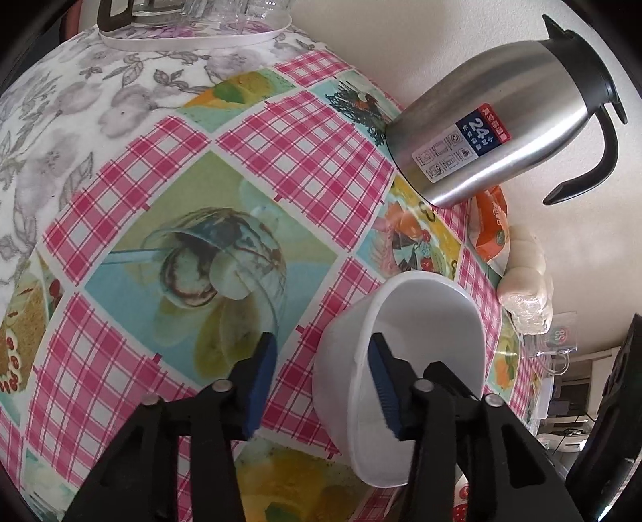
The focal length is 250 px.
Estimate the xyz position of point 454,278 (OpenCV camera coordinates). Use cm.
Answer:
(14.1, 0.3, 23.2)

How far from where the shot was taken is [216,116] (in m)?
0.14

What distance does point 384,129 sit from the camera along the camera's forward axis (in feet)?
0.78

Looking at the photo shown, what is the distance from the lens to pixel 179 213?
0.12m

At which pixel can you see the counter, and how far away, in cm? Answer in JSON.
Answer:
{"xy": [280, 160], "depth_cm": 16.0}

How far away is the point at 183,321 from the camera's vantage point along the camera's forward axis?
0.11 metres

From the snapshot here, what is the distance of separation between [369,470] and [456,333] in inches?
4.03

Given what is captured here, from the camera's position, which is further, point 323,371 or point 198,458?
point 323,371

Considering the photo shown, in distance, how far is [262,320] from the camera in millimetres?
134

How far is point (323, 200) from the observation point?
170 millimetres

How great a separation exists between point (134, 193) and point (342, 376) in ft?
0.49

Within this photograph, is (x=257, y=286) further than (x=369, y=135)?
No

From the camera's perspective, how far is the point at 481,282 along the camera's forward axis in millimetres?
259

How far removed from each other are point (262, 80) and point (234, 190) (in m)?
0.13

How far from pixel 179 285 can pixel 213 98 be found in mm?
148

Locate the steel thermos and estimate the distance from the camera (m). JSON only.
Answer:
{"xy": [501, 120], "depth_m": 0.129}

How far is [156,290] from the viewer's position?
109mm

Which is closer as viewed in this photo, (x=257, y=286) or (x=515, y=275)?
(x=257, y=286)

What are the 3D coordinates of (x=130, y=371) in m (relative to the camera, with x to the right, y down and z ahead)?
(-0.098, 0.049, 0.092)
